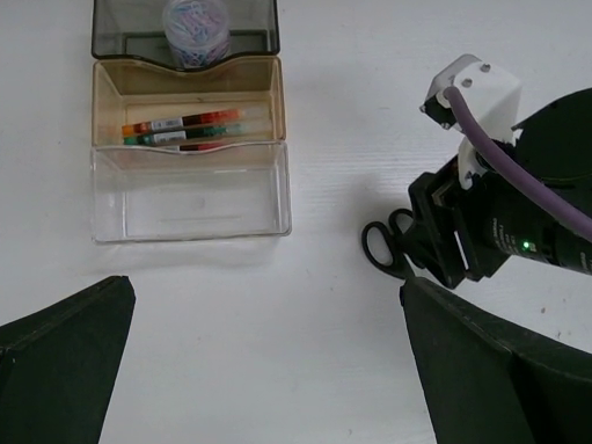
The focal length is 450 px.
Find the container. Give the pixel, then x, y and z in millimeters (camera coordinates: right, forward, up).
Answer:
[189, 220], at (-102, 430, 1)

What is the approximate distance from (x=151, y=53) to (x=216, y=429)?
369mm

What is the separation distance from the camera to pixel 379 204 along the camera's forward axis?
1.474 ft

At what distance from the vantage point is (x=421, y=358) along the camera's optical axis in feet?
0.433

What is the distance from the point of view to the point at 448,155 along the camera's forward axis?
465 millimetres

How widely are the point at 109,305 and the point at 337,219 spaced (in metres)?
0.328

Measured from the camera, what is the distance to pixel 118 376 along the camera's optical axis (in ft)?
1.301

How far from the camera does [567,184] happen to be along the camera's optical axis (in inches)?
8.87

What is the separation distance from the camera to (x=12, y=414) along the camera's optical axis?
0.083m

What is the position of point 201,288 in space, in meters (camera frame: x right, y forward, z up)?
(-0.089, 0.418, -0.062)

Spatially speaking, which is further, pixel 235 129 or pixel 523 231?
pixel 235 129

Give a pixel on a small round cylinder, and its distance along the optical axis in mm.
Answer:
(196, 28), 417 mm

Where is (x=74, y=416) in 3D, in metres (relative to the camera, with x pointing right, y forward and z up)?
(-0.054, 0.107, -0.047)

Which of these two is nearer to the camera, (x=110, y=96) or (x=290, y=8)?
(x=110, y=96)

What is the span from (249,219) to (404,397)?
0.719ft

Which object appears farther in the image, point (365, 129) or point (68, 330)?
point (365, 129)

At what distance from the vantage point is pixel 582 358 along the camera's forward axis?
0.265 feet

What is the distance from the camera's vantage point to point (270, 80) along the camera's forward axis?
0.438m

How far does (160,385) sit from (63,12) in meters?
0.387
